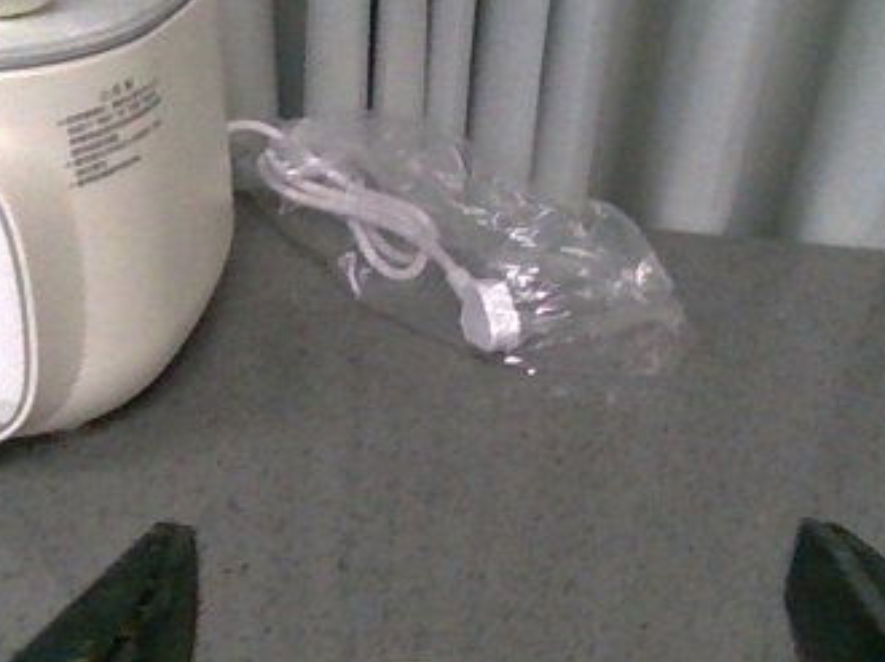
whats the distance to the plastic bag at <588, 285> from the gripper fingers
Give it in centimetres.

Right now, the plastic bag at <588, 285> is 41.4 cm from the gripper tips.

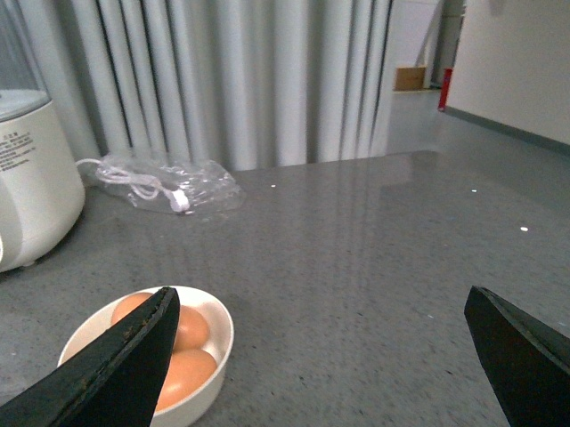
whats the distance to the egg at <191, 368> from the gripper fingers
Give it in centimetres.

Right now, the egg at <191, 368> is 17.7 cm from the gripper tips.

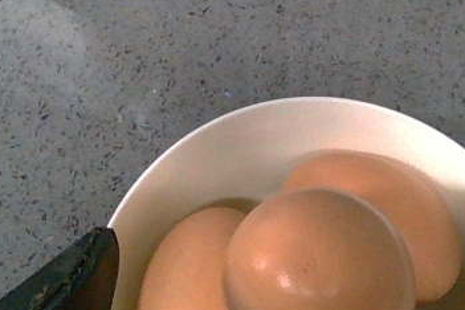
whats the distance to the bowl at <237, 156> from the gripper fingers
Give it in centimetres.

Right now, the bowl at <237, 156> is 6.6 cm from the gripper tips.

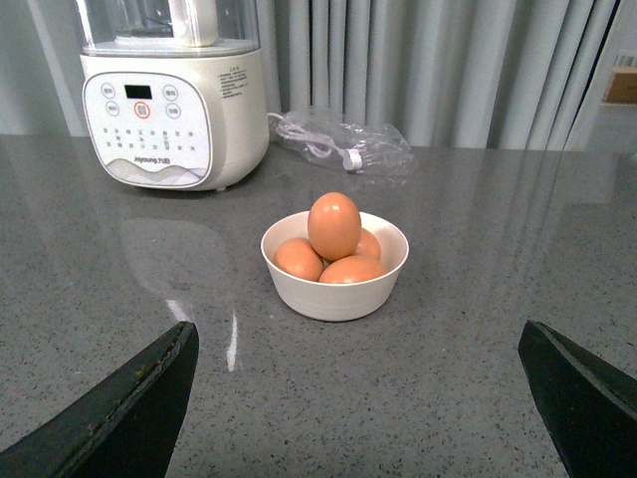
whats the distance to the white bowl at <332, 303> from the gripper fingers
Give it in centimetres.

Right now, the white bowl at <332, 303> is 19.2 cm from the gripper tips.

